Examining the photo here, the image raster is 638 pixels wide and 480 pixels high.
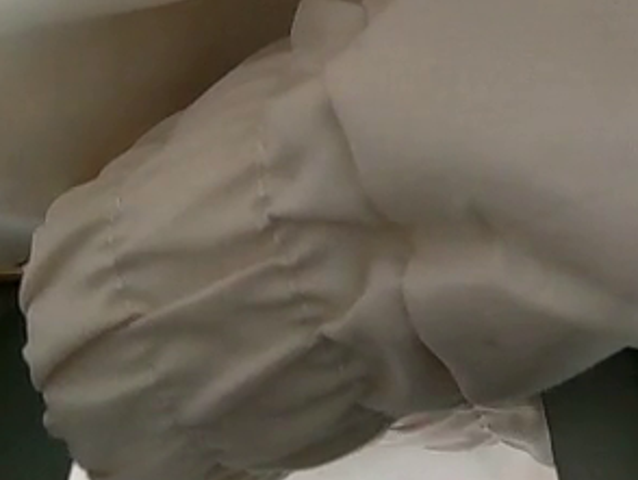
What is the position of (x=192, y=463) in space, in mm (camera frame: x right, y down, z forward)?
(-15, 27, 105)

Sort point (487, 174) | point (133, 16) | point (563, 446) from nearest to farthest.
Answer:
point (487, 174) → point (133, 16) → point (563, 446)

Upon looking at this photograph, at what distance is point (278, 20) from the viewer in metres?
0.111

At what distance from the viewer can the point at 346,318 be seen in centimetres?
9.2

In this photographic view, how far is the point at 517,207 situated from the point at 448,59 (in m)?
0.016

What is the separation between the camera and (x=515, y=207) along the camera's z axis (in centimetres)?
8.5

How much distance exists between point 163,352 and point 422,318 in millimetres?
29

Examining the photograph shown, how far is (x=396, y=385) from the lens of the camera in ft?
0.315

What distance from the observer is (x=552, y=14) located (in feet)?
0.279

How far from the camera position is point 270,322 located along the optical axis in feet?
0.309

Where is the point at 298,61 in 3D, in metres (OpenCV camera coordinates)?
(-0.002, -0.020, 0.096)

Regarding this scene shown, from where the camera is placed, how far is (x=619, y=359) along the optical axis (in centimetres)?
9.9

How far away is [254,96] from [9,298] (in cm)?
4.5

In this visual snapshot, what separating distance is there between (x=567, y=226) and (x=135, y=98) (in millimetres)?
60

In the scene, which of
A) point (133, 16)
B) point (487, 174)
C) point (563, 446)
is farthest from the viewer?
point (563, 446)

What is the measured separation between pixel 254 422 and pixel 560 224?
42mm

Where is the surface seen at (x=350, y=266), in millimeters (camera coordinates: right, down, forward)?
(3, 3, 92)

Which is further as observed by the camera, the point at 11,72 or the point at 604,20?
the point at 11,72

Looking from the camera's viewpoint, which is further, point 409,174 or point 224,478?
point 224,478

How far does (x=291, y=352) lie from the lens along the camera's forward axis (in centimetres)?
9.5

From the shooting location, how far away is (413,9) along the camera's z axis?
0.088m

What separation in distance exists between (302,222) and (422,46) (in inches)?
0.88
